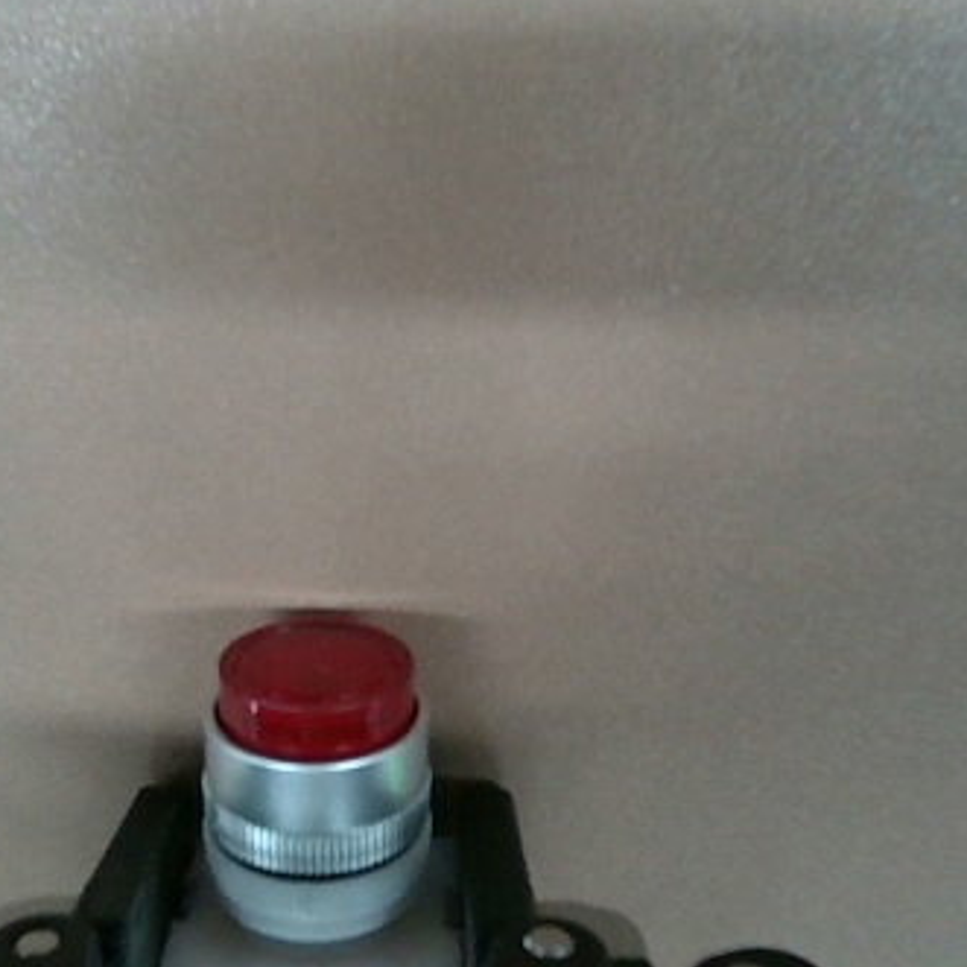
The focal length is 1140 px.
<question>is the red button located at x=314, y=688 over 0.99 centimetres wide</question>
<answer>Yes</answer>
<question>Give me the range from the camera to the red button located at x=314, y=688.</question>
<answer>13.2 centimetres</answer>
